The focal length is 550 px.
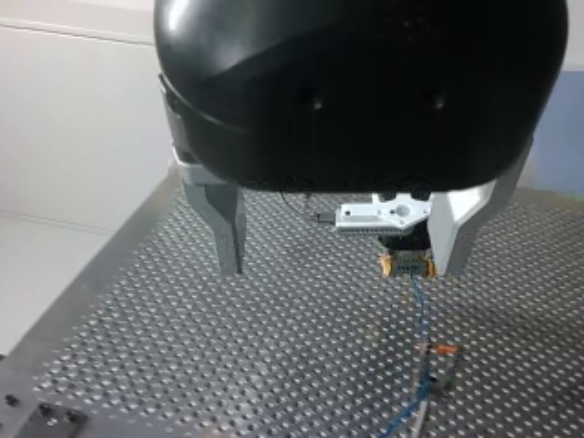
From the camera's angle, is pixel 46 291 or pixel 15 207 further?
pixel 15 207

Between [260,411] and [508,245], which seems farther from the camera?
[508,245]

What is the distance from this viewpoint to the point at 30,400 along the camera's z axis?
577mm

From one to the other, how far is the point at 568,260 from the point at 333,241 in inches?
14.25

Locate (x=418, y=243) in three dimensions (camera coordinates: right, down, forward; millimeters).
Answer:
(150, 29, 653)

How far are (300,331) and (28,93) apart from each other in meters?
1.442

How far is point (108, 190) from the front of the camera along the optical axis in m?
1.877

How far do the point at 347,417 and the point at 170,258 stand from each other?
1.149ft

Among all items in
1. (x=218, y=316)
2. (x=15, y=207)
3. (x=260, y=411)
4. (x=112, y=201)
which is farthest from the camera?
(x=15, y=207)

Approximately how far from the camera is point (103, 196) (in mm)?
1896

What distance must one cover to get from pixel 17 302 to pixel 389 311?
1358 millimetres

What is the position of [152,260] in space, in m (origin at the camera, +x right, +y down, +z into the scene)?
(-0.198, 0.058, 0.788)

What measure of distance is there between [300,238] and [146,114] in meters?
0.999

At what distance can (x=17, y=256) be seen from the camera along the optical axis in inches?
73.32

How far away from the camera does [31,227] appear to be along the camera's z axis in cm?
200.9

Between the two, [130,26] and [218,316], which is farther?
[130,26]

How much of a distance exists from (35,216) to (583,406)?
1.896 m

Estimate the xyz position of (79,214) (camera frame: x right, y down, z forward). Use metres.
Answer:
(-0.748, -0.015, 1.966)

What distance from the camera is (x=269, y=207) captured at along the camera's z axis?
3.036 feet

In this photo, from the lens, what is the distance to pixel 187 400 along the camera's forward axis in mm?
587

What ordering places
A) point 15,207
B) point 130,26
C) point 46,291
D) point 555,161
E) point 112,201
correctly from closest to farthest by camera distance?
point 555,161
point 130,26
point 46,291
point 112,201
point 15,207

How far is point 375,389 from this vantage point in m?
0.614

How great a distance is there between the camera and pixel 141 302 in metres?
0.714
